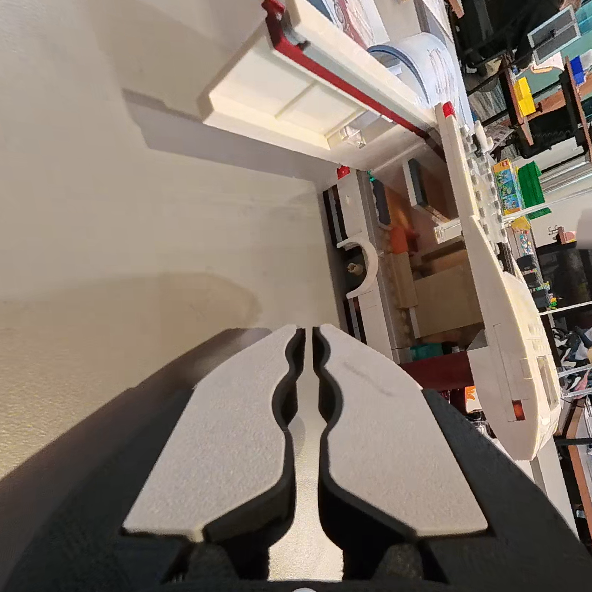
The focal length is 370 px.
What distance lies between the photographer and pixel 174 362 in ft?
0.399

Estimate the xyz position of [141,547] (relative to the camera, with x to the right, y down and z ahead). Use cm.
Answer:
(-2.5, 4.1, 5.7)

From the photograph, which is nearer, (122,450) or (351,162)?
(122,450)

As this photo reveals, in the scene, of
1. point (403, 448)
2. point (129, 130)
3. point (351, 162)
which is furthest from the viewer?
point (351, 162)

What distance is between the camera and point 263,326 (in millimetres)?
156

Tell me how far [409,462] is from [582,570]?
3.1cm

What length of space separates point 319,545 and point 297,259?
5.06 inches

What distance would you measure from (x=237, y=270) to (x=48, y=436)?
88 mm

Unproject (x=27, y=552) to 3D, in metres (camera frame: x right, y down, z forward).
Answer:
(-0.043, 0.041, 0.057)

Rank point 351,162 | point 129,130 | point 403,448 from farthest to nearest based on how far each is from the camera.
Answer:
point 351,162, point 129,130, point 403,448

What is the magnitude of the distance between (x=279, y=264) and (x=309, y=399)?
63 mm

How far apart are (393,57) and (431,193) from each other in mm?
141

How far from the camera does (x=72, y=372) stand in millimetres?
99

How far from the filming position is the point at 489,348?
0.154 metres

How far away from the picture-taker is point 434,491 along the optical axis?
0.064 meters

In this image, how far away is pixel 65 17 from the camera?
136 mm

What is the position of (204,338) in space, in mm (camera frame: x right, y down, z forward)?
(-32, 16, 133)

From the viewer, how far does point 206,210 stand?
0.154 meters

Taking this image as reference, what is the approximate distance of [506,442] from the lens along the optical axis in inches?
5.66

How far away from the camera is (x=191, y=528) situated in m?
0.059

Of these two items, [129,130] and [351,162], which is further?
[351,162]

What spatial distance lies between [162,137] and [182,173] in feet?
0.043

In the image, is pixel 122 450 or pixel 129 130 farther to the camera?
pixel 129 130
